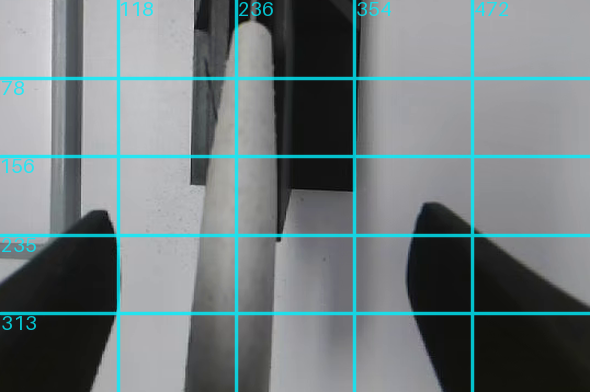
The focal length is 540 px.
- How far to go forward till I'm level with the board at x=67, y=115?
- 14.3 cm.
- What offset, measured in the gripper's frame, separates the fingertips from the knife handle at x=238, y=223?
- Left: 0.6 cm; up: 0.7 cm; forward: 0.1 cm.
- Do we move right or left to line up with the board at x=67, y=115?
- Left.
